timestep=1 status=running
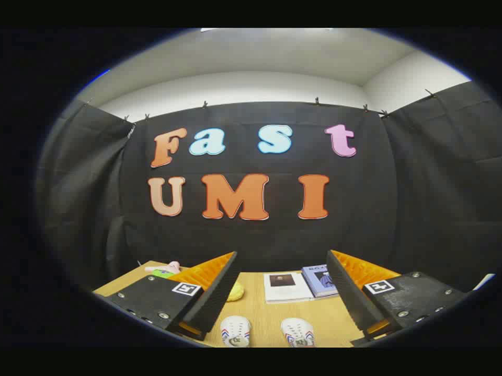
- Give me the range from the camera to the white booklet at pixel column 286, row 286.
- 64.7 cm.
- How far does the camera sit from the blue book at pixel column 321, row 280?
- 60.1 cm.
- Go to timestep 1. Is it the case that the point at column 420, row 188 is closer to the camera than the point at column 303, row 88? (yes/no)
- Yes.
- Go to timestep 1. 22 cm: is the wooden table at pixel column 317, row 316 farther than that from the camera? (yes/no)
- Yes.
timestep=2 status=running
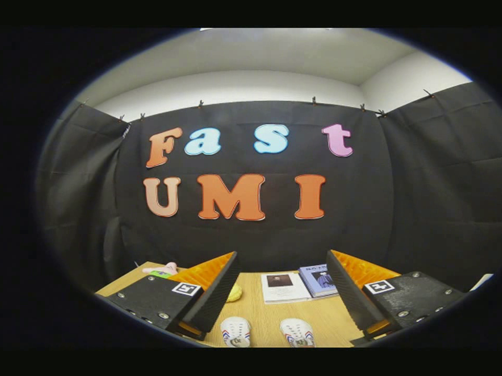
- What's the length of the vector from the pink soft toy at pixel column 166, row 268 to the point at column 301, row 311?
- 69.2 cm.
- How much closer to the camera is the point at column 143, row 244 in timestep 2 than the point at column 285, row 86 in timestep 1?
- 47.4 cm.
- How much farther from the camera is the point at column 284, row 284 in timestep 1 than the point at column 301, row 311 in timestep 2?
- 21.7 cm.
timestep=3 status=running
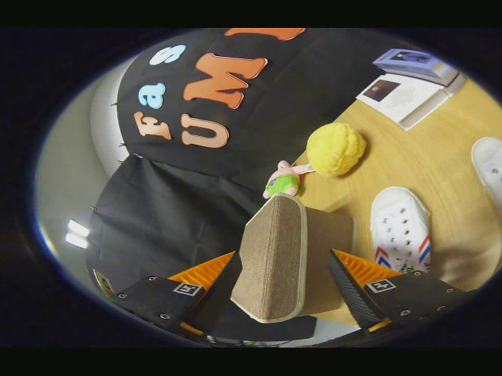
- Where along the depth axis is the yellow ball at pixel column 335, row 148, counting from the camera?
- 31.0 cm.
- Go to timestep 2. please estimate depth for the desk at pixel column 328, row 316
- 39.1 cm.
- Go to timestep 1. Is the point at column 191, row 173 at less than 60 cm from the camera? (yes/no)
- No.
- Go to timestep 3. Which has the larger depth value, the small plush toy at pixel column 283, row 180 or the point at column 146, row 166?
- The point at column 146, row 166.
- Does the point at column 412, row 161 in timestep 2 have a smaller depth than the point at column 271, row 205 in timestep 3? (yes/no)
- No.
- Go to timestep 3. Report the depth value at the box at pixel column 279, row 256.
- 21.0 cm.
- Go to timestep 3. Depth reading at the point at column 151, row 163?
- 112.1 cm.
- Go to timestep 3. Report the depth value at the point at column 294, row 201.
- 26.9 cm.
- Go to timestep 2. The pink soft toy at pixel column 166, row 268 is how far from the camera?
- 73.0 cm.
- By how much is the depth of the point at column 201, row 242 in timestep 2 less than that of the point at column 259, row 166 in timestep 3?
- 15.5 cm.
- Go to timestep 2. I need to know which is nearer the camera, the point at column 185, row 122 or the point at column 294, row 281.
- The point at column 294, row 281.
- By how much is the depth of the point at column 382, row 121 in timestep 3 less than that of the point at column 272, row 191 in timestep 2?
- 60.2 cm.
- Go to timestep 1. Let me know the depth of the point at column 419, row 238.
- 59.5 cm.
